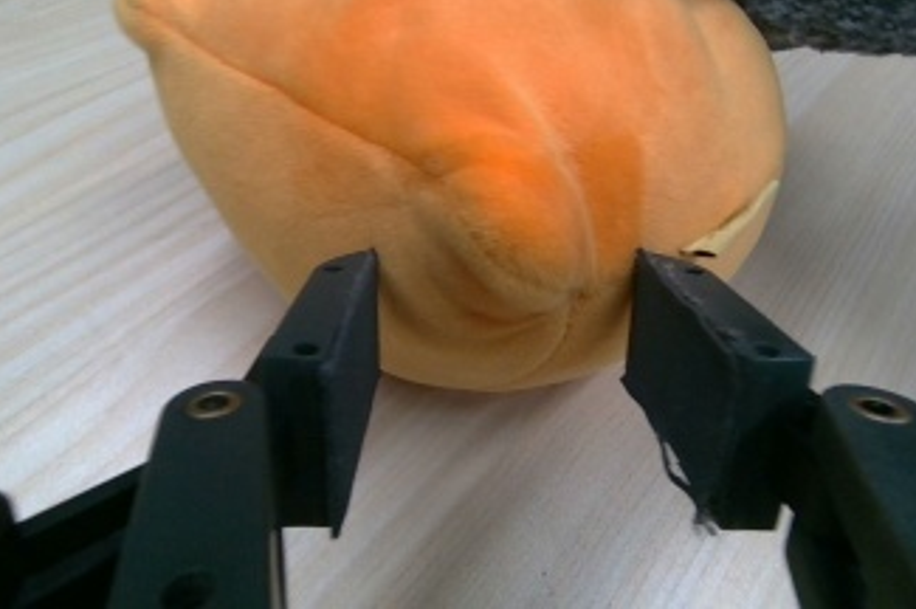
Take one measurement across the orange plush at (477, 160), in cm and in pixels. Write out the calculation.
Real size ~ 10.8 cm
Endpoints: (187, 160), (779, 160)
Apparent size = 779 - 187 = 592 px
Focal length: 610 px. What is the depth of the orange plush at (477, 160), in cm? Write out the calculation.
Depth = focal length * real size / apparent size = 610 * 10.8 / 592 = 11.1 cm
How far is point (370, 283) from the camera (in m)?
0.094
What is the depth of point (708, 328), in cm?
7.8
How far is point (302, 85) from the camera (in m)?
0.106
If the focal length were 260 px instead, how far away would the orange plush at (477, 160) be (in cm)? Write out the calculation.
Depth = focal length * real size / apparent size = 260 * 10.8 / 592 = 4.7 cm
